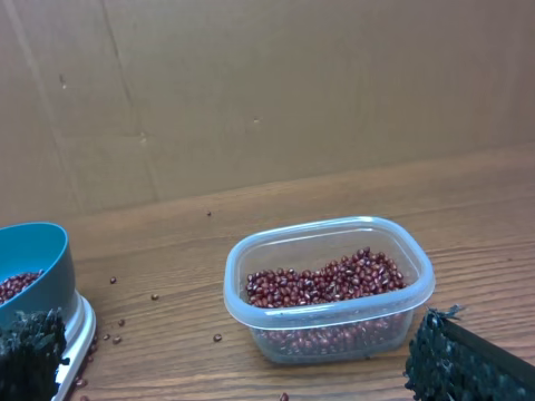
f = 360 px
Would the bowl seen at (365, 322) remain out ahead of the end effector after it moves 7 inches forward? Answer yes or no.
Answer:
No.
Left or right of the gripper: the bowl seen at (365, 322)?
Answer:
Right.
